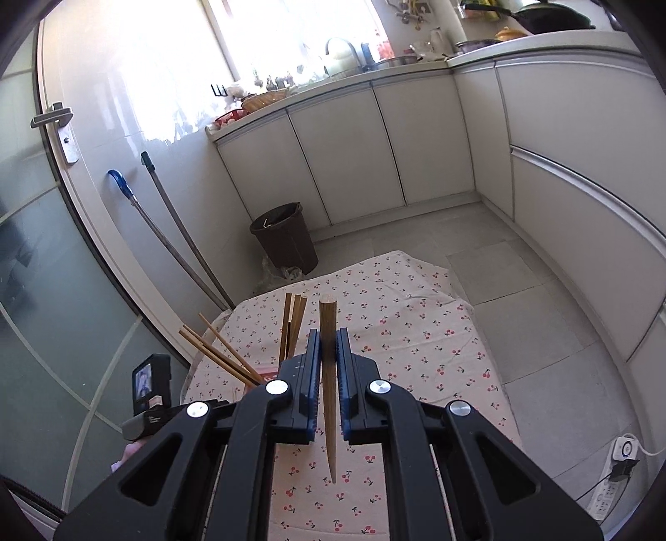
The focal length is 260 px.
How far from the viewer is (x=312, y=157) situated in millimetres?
1124

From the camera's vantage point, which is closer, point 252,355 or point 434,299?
point 434,299

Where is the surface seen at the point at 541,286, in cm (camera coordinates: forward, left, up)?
(65.6, -73.2, -4.0)

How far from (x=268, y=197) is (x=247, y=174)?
164mm

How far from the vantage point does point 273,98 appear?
1.04 meters

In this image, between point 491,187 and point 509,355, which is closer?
point 509,355

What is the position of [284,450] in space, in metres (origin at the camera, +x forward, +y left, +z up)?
(0.331, 0.070, -0.276)

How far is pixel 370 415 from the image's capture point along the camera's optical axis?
0.07m

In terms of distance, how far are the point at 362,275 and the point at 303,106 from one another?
868 mm

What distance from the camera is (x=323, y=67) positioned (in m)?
1.27

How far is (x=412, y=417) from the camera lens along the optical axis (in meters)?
0.06

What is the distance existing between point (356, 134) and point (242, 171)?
590mm

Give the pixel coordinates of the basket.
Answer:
(266,376)

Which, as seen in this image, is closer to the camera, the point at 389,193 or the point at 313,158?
the point at 313,158

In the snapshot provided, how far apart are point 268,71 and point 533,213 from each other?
1.76m

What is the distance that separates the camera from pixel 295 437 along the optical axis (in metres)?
0.06

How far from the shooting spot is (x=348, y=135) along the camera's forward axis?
41.45 inches

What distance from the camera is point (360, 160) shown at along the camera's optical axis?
1.12m
